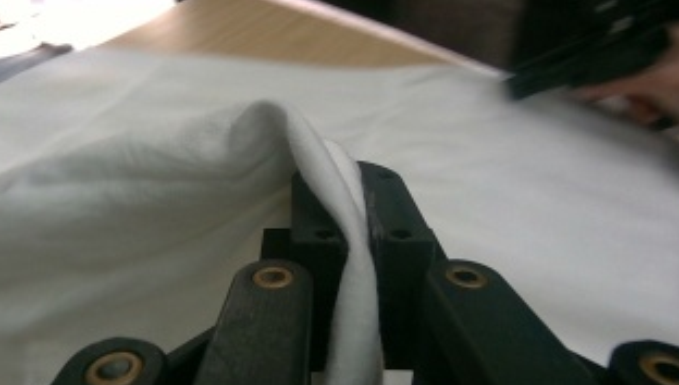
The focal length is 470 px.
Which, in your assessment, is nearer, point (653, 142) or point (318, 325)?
point (318, 325)

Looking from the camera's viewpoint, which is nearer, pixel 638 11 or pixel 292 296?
pixel 292 296

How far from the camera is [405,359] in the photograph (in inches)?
3.39

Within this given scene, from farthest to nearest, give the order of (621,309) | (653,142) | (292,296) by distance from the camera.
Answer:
(653,142) → (621,309) → (292,296)

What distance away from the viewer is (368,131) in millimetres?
447

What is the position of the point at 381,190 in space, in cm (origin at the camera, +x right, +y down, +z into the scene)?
(0.8, 0.0, 9.8)

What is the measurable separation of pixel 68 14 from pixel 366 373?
2023 mm

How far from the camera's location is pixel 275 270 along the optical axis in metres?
0.075

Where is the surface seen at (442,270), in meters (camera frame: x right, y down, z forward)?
(0.016, 0.012, 0.076)

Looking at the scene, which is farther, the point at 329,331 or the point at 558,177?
the point at 558,177

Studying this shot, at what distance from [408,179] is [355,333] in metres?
0.334

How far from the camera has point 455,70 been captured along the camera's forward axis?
531 mm

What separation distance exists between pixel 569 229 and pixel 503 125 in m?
0.131

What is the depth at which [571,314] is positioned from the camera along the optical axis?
1.071 feet

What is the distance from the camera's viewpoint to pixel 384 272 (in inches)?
3.20

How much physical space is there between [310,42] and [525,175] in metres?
0.283

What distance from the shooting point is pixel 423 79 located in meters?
0.515

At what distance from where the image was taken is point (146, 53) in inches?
20.08

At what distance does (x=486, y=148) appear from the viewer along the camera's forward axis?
1.454 ft

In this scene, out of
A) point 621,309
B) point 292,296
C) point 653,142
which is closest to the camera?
point 292,296

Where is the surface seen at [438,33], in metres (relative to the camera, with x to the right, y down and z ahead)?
(0.276, -0.448, 1.353)

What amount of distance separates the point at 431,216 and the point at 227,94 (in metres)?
0.237

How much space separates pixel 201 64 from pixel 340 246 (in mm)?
471
